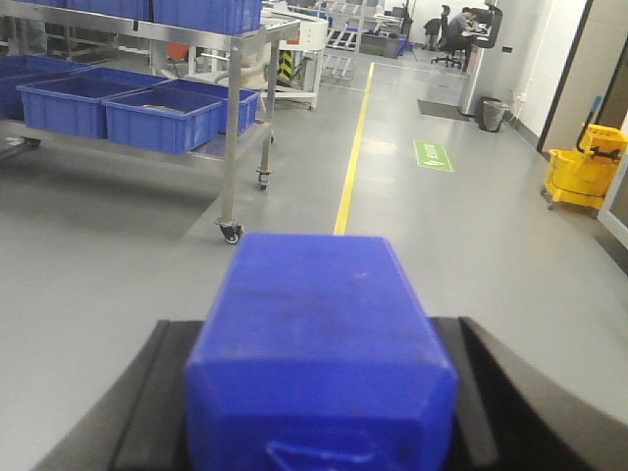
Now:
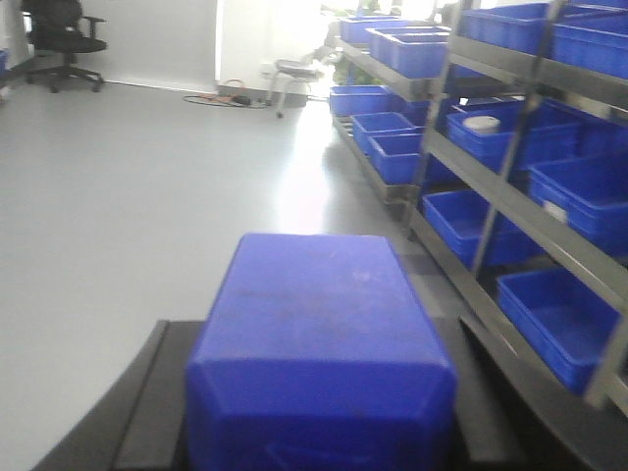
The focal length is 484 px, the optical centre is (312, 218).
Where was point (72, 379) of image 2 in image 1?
[78, 371]
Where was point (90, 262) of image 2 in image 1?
[94, 257]
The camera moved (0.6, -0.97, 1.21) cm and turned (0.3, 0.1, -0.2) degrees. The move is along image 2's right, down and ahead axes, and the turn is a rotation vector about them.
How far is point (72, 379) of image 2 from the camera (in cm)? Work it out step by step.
In image 1: (78, 371)
Lens distortion: small
Corrected for the turn = (78, 371) rotated by (-0.3, -0.1, 0.2) degrees = (76, 373)
Shift in y = 373 - 379 = -6 px, too small to triangulate
Depth by eye ≈ 134.1 cm
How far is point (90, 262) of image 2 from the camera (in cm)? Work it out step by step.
In image 1: (94, 257)
Lens distortion: small
Corrected for the turn = (94, 257) rotated by (-0.3, -0.1, 0.2) degrees = (93, 259)
Shift in x = 93 - 90 = 3 px, too small to triangulate
Depth by eye ≈ 186.0 cm
